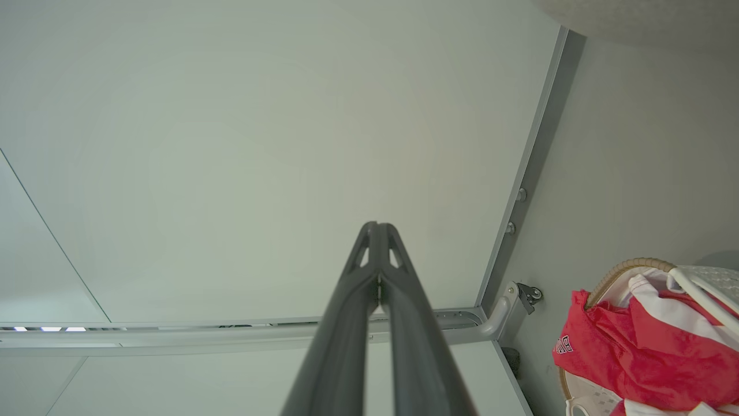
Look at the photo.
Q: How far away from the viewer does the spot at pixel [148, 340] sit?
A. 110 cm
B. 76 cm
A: B
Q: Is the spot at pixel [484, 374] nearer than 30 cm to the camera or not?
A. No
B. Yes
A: A
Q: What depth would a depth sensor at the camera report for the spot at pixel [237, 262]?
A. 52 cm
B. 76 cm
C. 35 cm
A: B
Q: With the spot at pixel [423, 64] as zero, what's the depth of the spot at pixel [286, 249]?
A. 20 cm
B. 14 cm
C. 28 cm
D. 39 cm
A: A
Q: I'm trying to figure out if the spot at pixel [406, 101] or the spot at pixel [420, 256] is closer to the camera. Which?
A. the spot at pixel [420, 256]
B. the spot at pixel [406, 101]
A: B
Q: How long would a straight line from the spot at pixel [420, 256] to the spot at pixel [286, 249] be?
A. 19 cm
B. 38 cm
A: B
